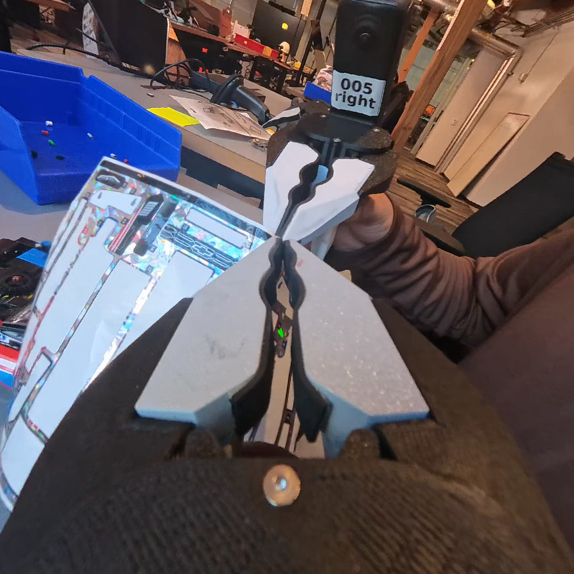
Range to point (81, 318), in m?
The depth of point (81, 318) is 0.151 metres.
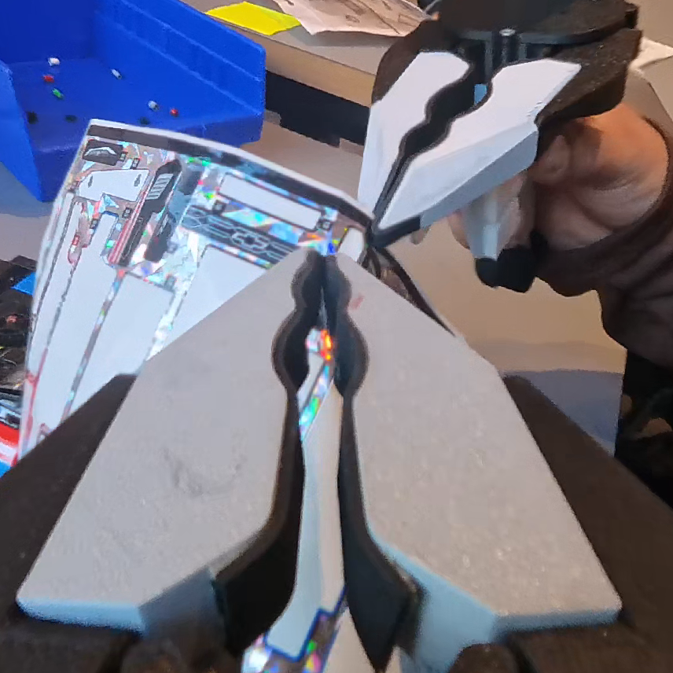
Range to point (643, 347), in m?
The depth of point (643, 347) is 0.360 metres.
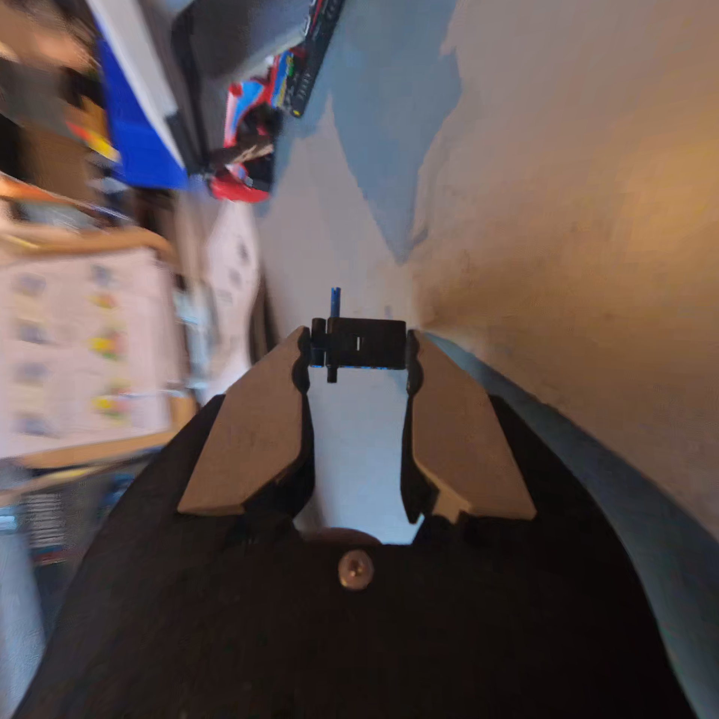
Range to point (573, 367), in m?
The depth of point (573, 367) is 0.102 metres.
